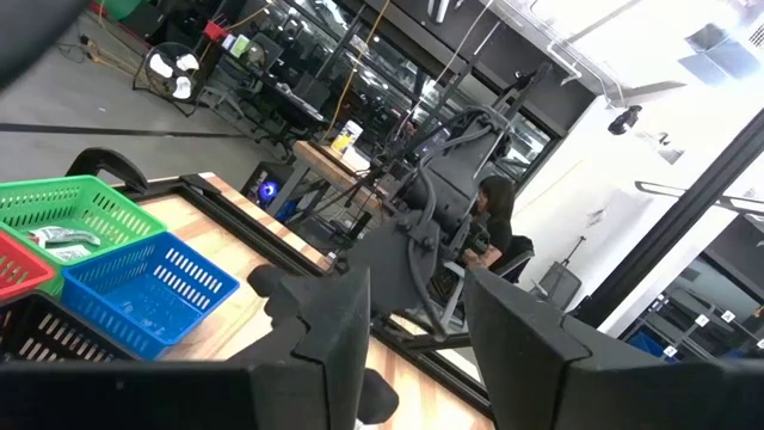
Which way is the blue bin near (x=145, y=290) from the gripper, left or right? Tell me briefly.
Left, I think.
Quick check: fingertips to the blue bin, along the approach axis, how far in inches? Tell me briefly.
11.4 inches along the approach axis.
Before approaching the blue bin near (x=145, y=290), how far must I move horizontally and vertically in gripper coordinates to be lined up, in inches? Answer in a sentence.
Shift 11.3 inches left and 6.8 inches down.
